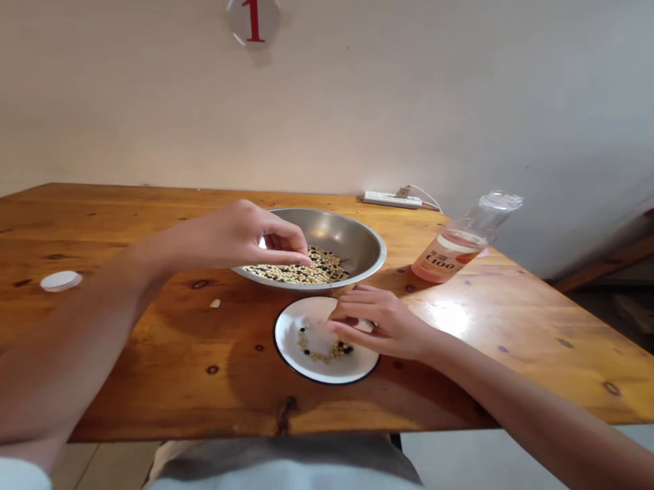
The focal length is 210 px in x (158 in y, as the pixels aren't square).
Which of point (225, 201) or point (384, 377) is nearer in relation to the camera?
point (384, 377)

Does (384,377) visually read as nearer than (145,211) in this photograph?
Yes

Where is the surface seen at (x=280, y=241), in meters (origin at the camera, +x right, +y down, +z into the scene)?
(-0.045, -0.004, 0.198)

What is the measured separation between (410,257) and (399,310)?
10.50 inches

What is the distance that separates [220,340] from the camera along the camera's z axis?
0.768ft

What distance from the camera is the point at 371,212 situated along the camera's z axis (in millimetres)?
633

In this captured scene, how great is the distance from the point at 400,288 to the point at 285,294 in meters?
0.189

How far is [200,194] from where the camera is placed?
0.562m

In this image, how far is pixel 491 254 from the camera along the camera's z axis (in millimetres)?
516

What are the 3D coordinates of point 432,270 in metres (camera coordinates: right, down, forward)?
(0.169, 0.057, 0.382)

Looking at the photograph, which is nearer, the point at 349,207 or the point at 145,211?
the point at 145,211

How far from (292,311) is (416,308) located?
19.2 centimetres

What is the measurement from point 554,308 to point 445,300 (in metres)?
0.178

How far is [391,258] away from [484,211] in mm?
177

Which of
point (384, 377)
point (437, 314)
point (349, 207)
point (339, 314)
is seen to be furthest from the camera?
point (349, 207)

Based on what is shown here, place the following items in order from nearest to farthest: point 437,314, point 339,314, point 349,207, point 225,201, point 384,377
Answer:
1. point 339,314
2. point 384,377
3. point 437,314
4. point 225,201
5. point 349,207

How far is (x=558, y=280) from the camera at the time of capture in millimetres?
1334

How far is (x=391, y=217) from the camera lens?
616mm

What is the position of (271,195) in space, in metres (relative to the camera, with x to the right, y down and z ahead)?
(-0.176, -0.207, 0.646)

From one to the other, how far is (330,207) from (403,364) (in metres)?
0.487

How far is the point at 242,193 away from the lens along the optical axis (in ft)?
1.993

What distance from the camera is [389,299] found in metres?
0.226

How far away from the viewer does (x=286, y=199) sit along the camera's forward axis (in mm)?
645
